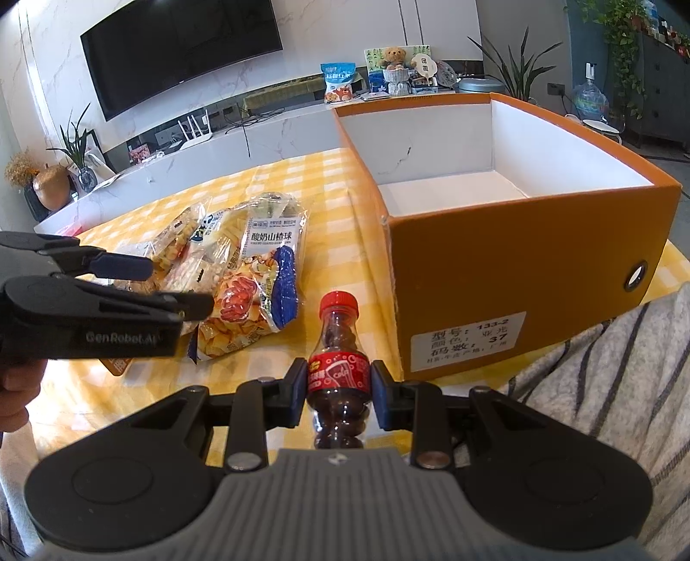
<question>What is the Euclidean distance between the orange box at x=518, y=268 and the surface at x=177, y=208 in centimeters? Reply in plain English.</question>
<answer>Looks like 54.2 cm.</answer>
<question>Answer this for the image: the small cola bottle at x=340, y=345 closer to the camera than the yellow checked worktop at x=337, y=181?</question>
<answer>Yes.</answer>
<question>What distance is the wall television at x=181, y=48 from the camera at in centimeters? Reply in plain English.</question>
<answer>Around 123.6 cm.</answer>
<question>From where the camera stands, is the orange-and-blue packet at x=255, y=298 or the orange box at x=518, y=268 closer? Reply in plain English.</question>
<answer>It looks like the orange box is nearer.</answer>
